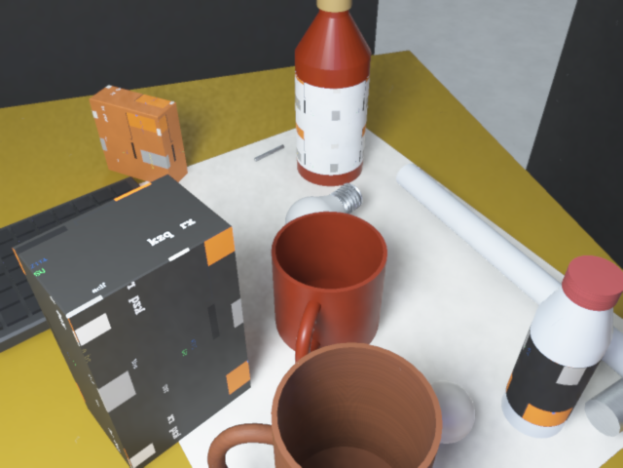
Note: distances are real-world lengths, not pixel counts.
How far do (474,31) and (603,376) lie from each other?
2.538 metres

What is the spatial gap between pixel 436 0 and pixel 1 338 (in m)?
2.943

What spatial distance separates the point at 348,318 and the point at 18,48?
0.666 metres

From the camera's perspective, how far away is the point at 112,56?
862 millimetres

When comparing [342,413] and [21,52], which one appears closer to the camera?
[342,413]

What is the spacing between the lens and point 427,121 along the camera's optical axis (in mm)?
696

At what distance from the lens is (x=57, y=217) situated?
0.539 meters

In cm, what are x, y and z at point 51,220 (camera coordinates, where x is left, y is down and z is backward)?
(23.6, -1.2, -53.6)

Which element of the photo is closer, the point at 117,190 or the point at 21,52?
the point at 117,190

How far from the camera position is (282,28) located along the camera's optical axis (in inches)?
35.95

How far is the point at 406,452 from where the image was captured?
0.352 metres

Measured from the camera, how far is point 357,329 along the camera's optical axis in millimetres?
429

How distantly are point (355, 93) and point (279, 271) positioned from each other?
21.1 cm

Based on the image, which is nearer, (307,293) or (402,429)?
(402,429)

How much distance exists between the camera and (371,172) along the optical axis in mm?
621

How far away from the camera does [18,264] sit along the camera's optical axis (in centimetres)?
49.6

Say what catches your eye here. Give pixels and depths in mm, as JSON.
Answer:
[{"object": "box", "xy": [144, 313], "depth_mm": 309}]

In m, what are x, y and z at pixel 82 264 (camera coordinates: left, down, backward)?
(0.116, 0.015, -0.299)
